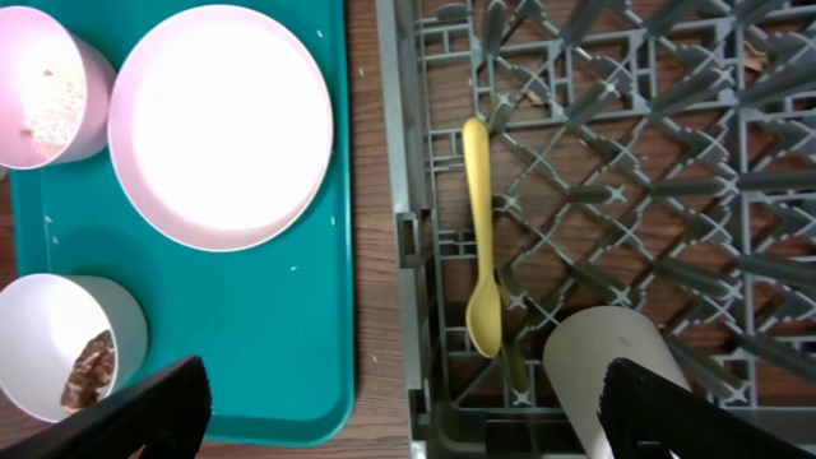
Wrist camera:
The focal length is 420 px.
How far forward is the teal tray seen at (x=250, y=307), measured from the fingertips along where the gripper points (centimetres)? Answer in a sentence. The forward offset of the teal tray from the gripper's fingertips along the gripper's pointing direction is 21.1 cm.
depth from camera for the small white bowl seen at (x=60, y=310)
I need it in centimetres. Answer in a sentence. Seen from the camera, the small white bowl seen at (x=60, y=310) lies at a depth of 35.1 cm.
Relative to the TCP, is the yellow spoon seen at (x=482, y=316) off to the right? yes
After a 30 cm push forward along its pointing axis, is the end effector still shy of the yellow spoon seen at (x=482, y=316)? no
